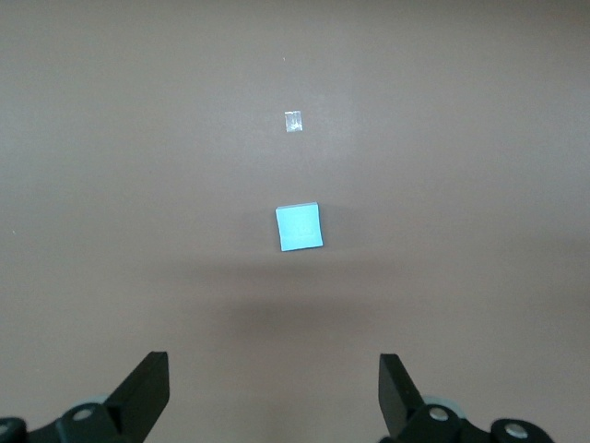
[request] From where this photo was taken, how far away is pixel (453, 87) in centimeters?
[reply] 53.7
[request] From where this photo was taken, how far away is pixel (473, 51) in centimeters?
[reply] 53.0
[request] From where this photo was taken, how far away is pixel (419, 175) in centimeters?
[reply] 55.4
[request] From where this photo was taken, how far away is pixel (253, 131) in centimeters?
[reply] 54.5
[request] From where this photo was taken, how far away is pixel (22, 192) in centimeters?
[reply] 55.5
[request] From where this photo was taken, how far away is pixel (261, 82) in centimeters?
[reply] 53.5
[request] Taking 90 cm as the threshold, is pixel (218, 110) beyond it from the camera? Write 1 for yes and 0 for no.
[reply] 0
